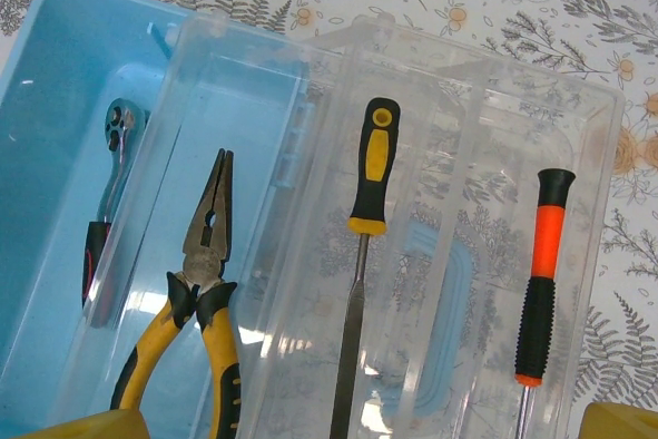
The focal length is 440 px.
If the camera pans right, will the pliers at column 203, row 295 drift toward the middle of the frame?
no
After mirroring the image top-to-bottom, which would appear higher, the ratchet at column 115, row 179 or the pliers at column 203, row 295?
the pliers
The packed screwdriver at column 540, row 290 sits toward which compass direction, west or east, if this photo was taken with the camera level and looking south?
west
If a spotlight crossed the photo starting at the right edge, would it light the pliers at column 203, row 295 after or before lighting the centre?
after
